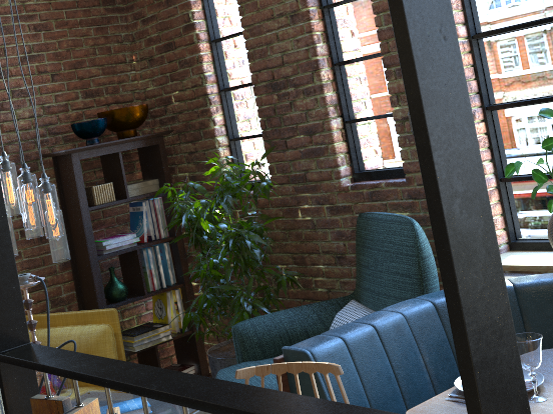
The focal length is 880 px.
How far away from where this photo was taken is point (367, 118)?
469cm

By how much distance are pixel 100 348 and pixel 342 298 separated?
1.30m

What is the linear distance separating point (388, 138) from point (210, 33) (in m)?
1.40

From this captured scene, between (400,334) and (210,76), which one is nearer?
(400,334)

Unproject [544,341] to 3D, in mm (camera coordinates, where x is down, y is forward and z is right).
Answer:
(507, 3721, 1012)

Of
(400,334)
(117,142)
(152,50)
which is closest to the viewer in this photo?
(400,334)

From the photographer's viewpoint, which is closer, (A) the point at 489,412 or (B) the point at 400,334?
(A) the point at 489,412

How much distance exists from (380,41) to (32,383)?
12.0 ft

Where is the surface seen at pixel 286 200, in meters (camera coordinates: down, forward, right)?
(-0.04, 5.07, 0.05)

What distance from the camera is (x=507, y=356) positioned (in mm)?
634

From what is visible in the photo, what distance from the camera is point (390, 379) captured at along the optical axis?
11.2 ft

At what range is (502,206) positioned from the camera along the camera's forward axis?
4.42 metres

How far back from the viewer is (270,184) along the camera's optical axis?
4.63 metres

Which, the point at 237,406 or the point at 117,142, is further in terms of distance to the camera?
the point at 117,142

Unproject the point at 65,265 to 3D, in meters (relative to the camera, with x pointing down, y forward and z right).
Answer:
(0.37, 5.41, -1.30)

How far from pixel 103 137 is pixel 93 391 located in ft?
6.40

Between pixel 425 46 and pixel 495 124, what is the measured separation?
3.92 m

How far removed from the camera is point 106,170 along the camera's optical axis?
17.9ft

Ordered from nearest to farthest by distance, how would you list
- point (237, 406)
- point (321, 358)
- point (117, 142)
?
point (237, 406) < point (321, 358) < point (117, 142)

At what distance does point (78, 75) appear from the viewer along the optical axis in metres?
5.52

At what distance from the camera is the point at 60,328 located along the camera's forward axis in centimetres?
490

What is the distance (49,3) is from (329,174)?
2111 mm

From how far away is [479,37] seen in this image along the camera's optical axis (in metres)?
4.31
